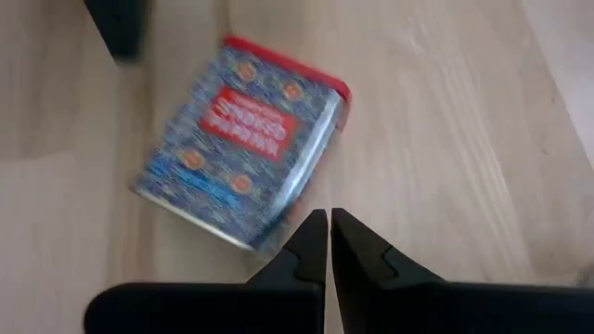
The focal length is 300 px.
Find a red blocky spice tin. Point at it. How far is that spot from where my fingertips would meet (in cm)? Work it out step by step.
Where the fingertips would meet: pixel (327, 220), depth ~ 10.9 cm
Red blocky spice tin: pixel (229, 168), depth ~ 11.5 cm
Forward = object depth - fingertip depth = 11.5 - 10.9 = 0.6 cm
Right of the fingertips ~ -3.7 cm
Down from the fingertips ~ -1.9 cm
Straight-line distance = sqrt(forward**2 + right**2 + down**2) = sqrt(0.6**2 + (-3.7)**2 + (-1.9)**2) = 4.2 cm
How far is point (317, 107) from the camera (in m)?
0.122
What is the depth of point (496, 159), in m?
0.164
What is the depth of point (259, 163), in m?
0.116
